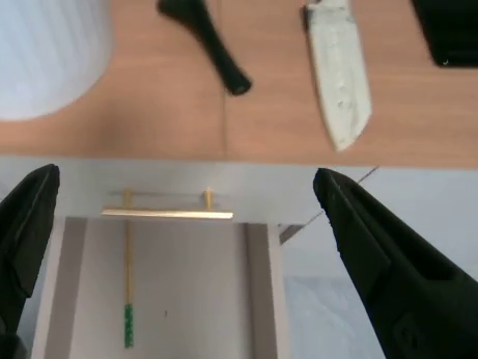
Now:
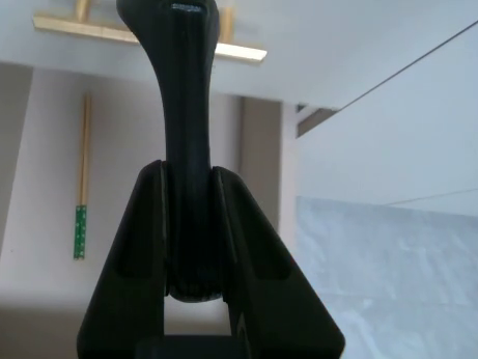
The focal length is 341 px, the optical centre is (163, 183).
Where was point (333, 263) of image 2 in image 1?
[363, 339]
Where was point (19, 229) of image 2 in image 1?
[83, 328]
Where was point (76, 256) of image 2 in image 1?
[126, 345]
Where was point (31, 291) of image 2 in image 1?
out of view
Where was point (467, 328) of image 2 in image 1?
out of view
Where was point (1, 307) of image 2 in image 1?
out of view
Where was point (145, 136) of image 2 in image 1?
[173, 247]
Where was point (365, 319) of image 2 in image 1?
out of view
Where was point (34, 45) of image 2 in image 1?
[96, 209]
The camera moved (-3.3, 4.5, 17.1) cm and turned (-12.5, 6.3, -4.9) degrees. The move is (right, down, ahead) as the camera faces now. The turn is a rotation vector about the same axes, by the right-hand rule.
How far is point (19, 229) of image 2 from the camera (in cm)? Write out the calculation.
In image 1: (83, 328)
Lens distortion: small
Corrected for the turn = (83, 328) rotated by (12.5, -6.3, 4.9) degrees = (40, 241)
Parallax in x = 40 − 19 = 21 px
Pixels from centre = 40 − 163 = -123 px
Depth = (focal length × move right − pixels from centre × move ahead) ÷ parallax = (341 × (-3.3) − (-123) × 17.1) ÷ 21 = (-1125.3 − (-2103.3)) ÷ 21 = 978 ÷ 21 = 46.6 cm
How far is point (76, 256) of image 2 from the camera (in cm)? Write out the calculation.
In image 1: (126, 345)
Lens distortion: small
Corrected for the turn = (126, 345) rotated by (12.5, -6.3, 4.9) degrees = (82, 258)
Parallax in x = 82 − 76 = 6 px, too small to triangulate
Estimated depth ≈ 46.1 cm
